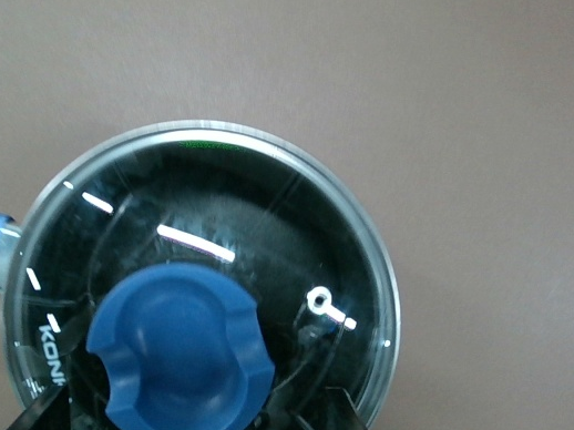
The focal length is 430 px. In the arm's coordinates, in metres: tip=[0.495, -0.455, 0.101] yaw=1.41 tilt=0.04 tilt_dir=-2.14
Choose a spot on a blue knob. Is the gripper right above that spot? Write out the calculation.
Blue knob: pixel (180, 357)
Going straight down, the gripper lands at: (198, 395)
Error right in the picture ≈ -0.004 m
Error up in the picture ≈ 0.021 m
Picture right, in the arm's axes = (cos(yaw), sin(yaw)) = (cos(1.41), sin(1.41)) = (0.160, 0.987)
Picture up, in the arm's axes = (-sin(yaw), cos(yaw)) = (-0.987, 0.160)
Move = error right * picture right + error up * picture up = -0.004 * (0.160, 0.987) + 0.021 * (-0.987, 0.160) = (-0.021, -0.001) m
Target = tip + move = (0.495, -0.455) + (-0.021, -0.001) = (0.474, -0.456) m
Length of the move = sqrt((-0.021)^2 + (-0.001)^2) = 0.021 m
Lined up (within 0.02 m)? 0.021 >= 0.02, so no
